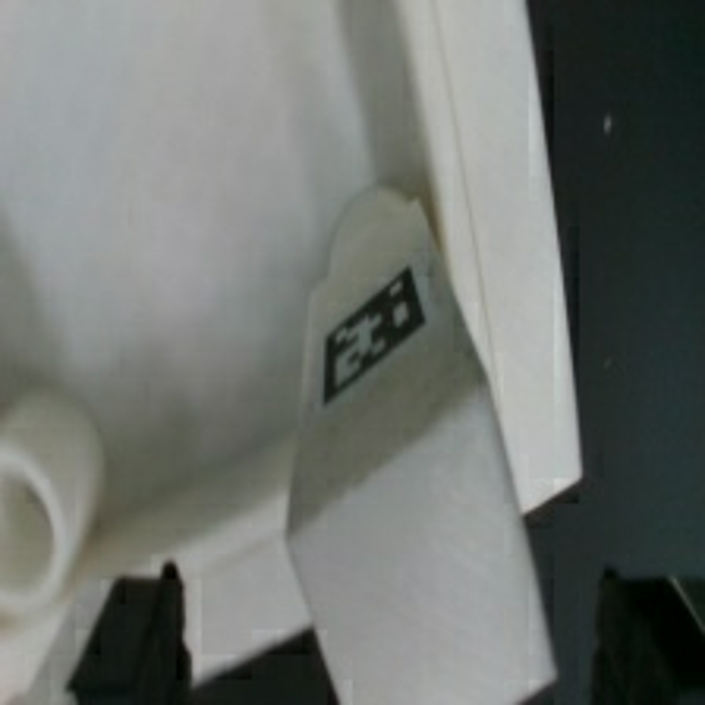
**Could you estimate how far the spot at pixel [221, 618] is from the camera? Give it in m. Use a full sentence.**
The distance from the camera to the spot at pixel [221, 618] is 0.149 meters.

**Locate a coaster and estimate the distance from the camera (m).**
This image doesn't seem to have a coaster in it.

**the depth at the spot at pixel [561, 133]? Give it in m. Use a full sentence.**
From the viewpoint of this photo, the spot at pixel [561, 133] is 0.153 meters away.

